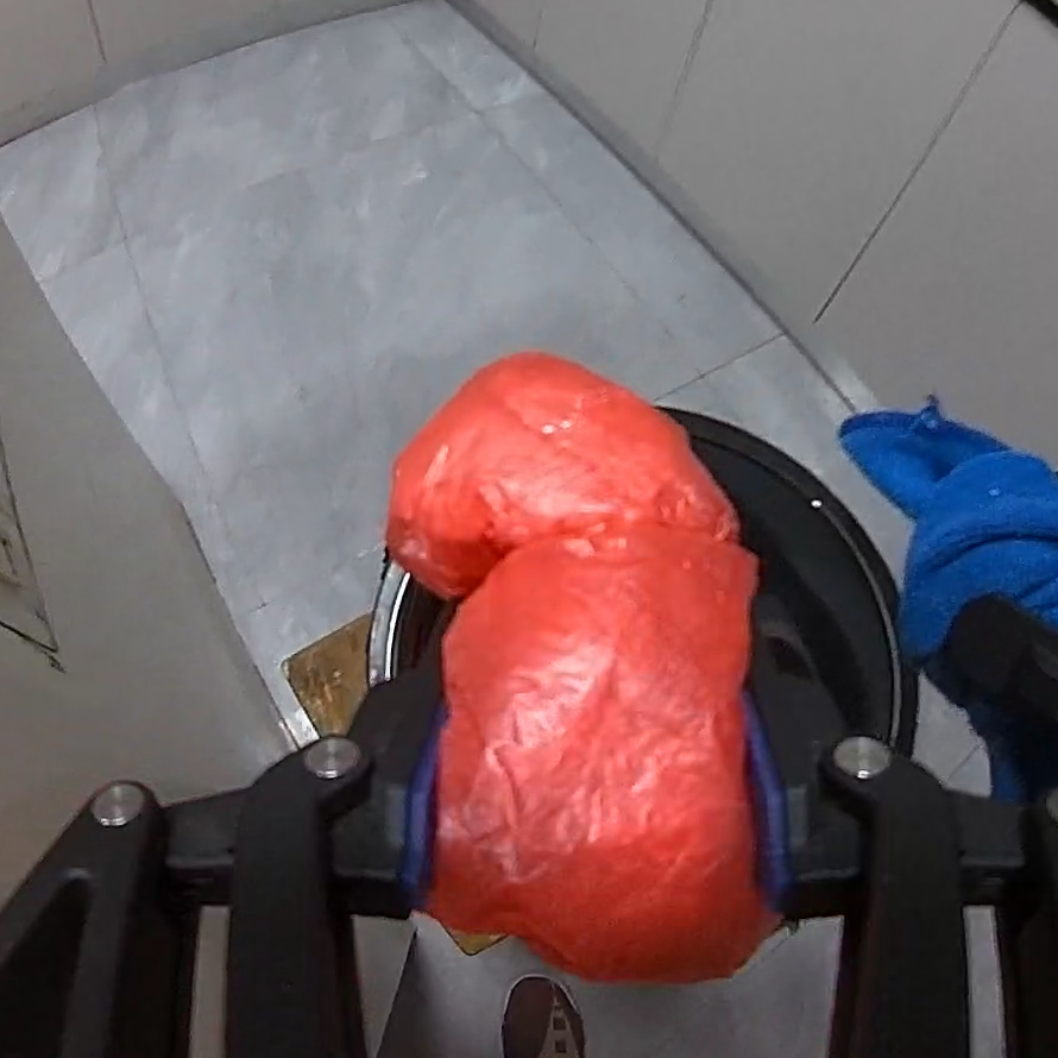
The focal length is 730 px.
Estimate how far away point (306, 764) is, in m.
0.074
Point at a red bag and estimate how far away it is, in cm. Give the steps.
Pixel: (540, 448)
Opposite edges: (391, 494), (685, 435)
Apparent size = √((685 − 391)² + (494 − 435)²) = 300 px
Actual size ≈ 4.8 cm
Distance = focal length × actual size ÷ apparent size = 730 × 4.8 ÷ 300 = 11.7 cm
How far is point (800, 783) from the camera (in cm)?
7.4
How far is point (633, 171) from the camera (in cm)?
143.8
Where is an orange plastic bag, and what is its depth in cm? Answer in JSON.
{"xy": [592, 755], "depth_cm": 7.6}
